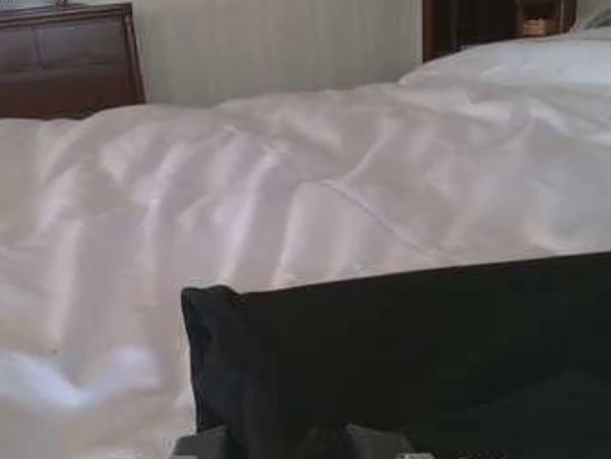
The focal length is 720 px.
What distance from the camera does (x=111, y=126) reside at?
4.224 ft

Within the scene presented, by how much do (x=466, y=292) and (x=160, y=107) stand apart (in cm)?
116.3

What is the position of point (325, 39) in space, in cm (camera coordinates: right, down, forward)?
(9.7, -97.5, 379.5)

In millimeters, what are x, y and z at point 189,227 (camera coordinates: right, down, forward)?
(-109, -1, 667)

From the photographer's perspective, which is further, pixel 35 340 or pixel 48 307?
pixel 48 307

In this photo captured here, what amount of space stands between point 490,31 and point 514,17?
13.4 cm

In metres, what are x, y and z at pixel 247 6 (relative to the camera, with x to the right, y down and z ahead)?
(-0.291, -1.095, 3.614)

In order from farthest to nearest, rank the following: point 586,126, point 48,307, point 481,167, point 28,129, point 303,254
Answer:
point 28,129 > point 586,126 > point 481,167 > point 303,254 > point 48,307

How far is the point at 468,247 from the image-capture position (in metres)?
0.571

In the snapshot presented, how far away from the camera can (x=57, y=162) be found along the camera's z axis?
104.6cm

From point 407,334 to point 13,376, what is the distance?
22.2 cm

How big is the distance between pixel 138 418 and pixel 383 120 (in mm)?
860

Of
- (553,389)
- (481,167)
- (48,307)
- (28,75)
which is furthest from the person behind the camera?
(28,75)

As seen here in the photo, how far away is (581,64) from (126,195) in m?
0.937

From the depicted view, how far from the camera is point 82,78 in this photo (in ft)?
9.670

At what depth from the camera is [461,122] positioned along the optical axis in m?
1.082

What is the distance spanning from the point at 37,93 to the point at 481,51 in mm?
1926

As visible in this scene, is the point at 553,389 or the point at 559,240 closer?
the point at 553,389

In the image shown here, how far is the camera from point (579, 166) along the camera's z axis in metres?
0.801

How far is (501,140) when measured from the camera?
0.941 m

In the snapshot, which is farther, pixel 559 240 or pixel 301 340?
pixel 559 240

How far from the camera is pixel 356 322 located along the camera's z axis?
416 mm

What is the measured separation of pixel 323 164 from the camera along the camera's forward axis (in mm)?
871
